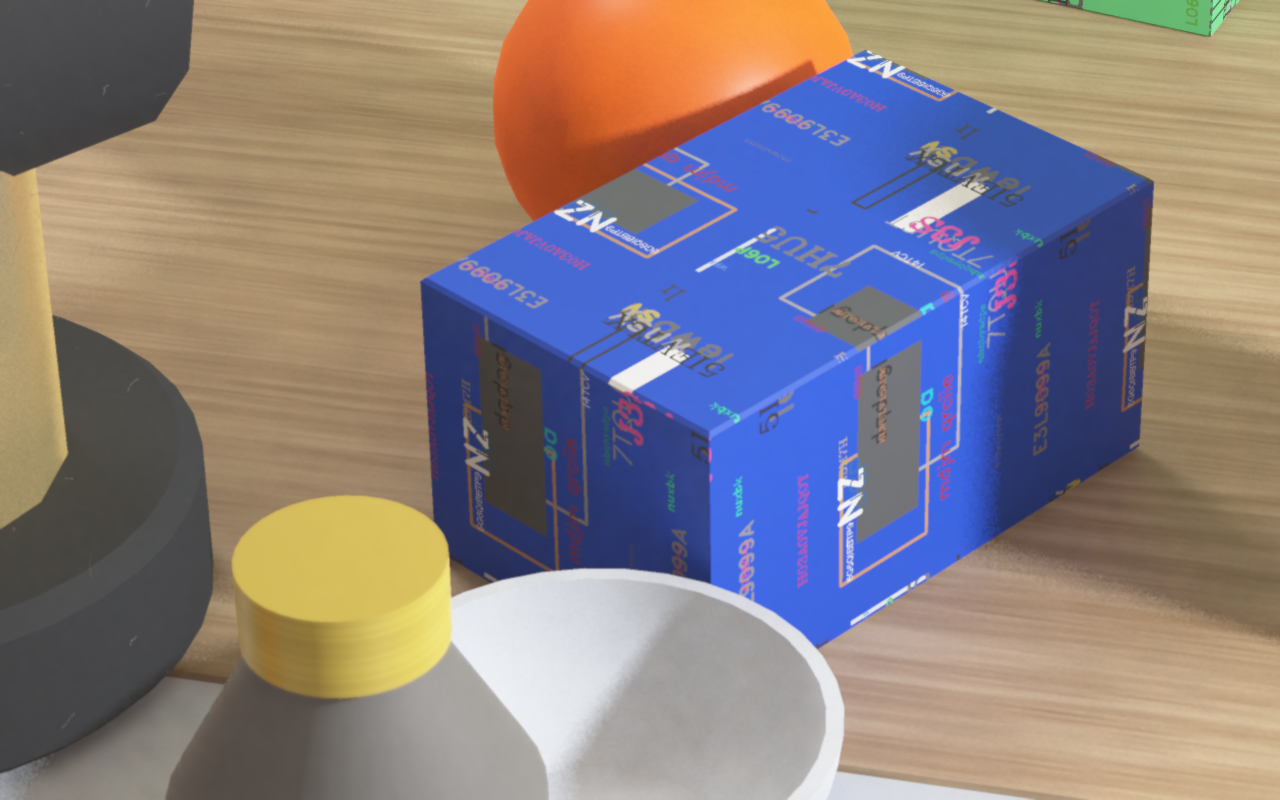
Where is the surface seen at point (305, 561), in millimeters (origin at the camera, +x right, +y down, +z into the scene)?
(-46, 22, 589)

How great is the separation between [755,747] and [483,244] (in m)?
0.199

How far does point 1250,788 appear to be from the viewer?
0.756 m

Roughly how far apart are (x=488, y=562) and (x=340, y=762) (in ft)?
0.727

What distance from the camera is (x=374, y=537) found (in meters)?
0.593

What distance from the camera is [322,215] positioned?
926 mm

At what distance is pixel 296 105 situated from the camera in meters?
0.966

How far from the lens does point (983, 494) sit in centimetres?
81.1

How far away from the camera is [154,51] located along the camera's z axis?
2.404ft

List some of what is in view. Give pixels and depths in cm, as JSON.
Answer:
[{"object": "box", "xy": [795, 351], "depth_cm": 76.2}]

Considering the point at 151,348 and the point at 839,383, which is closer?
the point at 839,383

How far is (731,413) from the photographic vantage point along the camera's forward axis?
746mm

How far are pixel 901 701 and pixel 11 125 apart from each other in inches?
7.62

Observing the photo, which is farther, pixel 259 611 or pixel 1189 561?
pixel 1189 561

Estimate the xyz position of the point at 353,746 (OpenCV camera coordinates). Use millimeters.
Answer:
(-40, 48, 587)

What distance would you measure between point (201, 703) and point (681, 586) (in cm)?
9.6

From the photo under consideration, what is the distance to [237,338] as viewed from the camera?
0.885m

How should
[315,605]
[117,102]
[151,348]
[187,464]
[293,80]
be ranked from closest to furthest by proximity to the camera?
[315,605], [117,102], [187,464], [151,348], [293,80]
